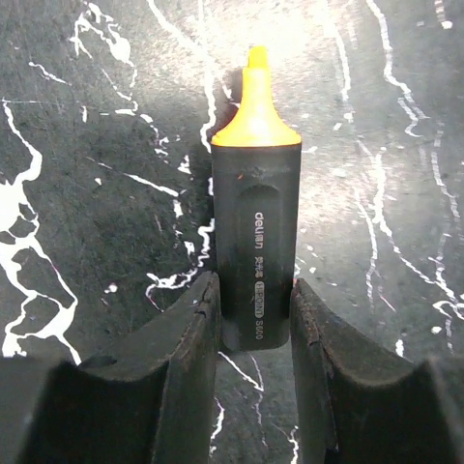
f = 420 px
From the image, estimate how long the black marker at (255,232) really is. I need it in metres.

0.098 metres.

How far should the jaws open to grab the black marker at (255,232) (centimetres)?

2.6 centimetres.

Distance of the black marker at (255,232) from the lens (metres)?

0.129 metres.

